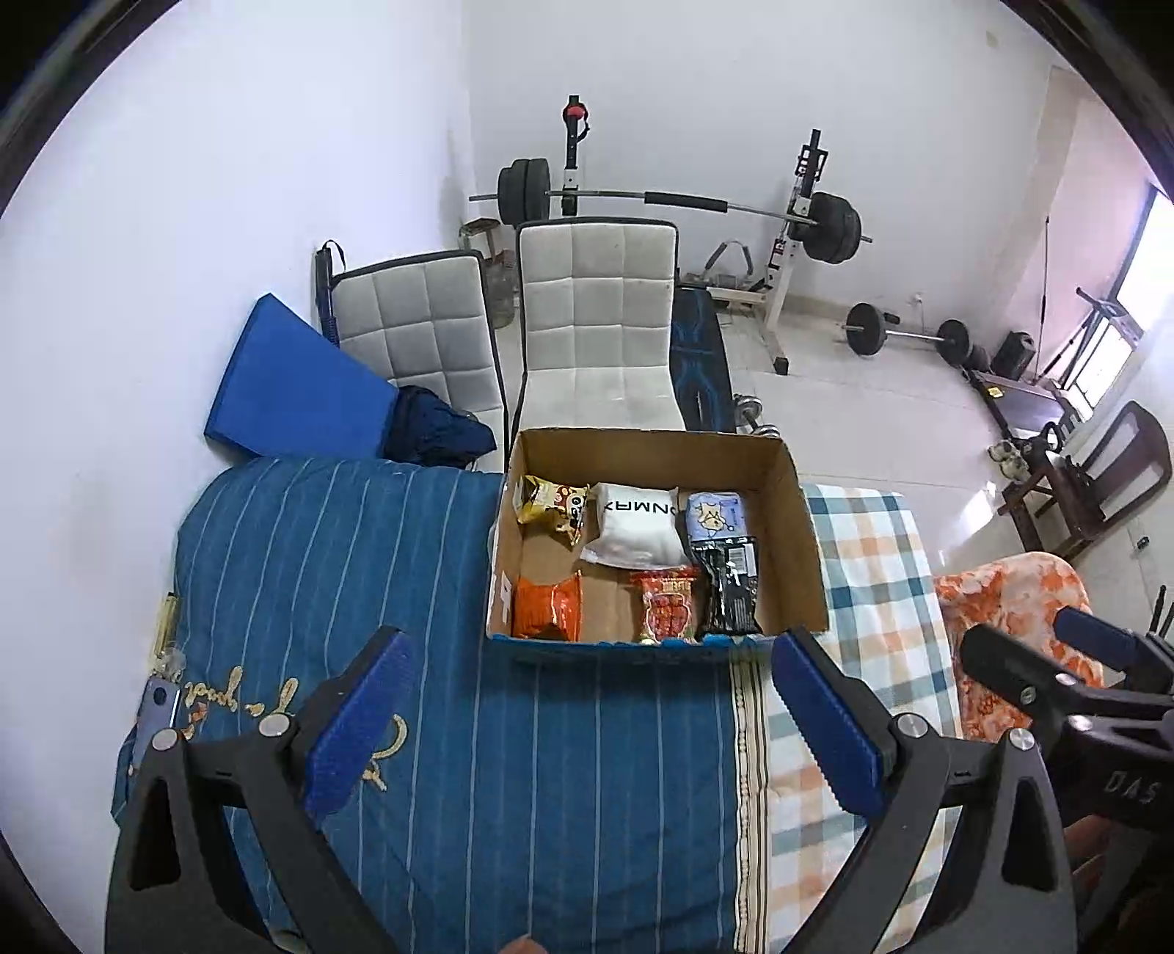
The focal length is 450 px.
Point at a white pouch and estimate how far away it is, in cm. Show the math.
Pixel: (635, 525)
Edges: (633, 570), (644, 489)
Apparent size = √((644 − 633)² + (570 − 489)²) = 82 px
Physical size ≈ 10.2 cm
Depth = focal length × physical size / apparent size = 450 × 10.2 / 82 = 56.0 cm
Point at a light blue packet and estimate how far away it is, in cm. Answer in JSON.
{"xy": [716, 516], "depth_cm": 55.4}
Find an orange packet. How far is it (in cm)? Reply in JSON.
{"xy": [547, 606], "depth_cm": 48.5}
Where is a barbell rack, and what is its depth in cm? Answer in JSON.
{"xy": [684, 202], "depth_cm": 160.4}
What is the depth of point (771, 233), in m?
1.89
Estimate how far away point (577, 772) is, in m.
0.46
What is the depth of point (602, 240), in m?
1.01
